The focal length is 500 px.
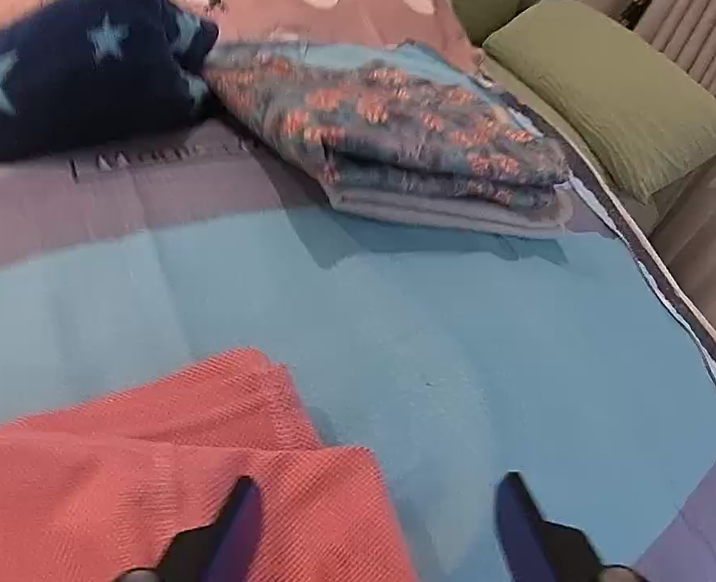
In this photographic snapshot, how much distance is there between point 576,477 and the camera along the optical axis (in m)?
0.211

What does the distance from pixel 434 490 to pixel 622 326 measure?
0.252m

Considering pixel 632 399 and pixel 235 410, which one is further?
pixel 632 399

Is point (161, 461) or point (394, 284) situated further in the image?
point (394, 284)

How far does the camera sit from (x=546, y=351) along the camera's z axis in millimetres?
270

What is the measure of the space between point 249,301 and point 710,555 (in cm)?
30.9

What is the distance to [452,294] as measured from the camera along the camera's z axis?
271 mm

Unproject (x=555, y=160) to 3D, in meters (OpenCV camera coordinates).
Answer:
(0.144, -0.101, 0.339)

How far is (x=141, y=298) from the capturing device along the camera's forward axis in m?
0.208

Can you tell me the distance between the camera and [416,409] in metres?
0.210

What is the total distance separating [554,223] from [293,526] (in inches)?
12.39

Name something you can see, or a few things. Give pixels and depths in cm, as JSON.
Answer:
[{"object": "coral knit garment", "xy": [131, 520], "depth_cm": 12.8}]

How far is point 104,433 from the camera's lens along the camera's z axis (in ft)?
0.501

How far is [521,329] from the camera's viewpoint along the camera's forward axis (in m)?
0.275

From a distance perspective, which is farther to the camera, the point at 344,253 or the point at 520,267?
the point at 520,267

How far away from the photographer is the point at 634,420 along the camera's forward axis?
267mm

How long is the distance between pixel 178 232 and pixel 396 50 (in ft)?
1.802

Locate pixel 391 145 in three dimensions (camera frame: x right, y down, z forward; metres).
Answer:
(0.018, -0.080, 0.261)
